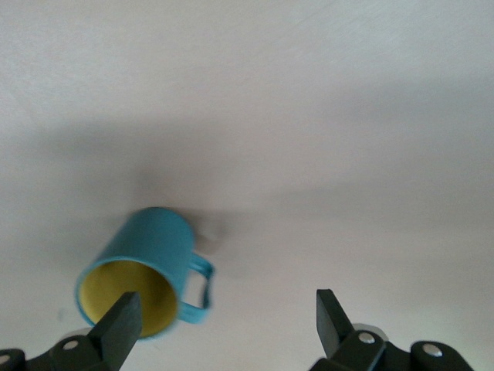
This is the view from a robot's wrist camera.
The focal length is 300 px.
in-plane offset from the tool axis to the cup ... Left 6 cm, up 0 cm.
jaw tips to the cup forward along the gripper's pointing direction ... 5 cm.
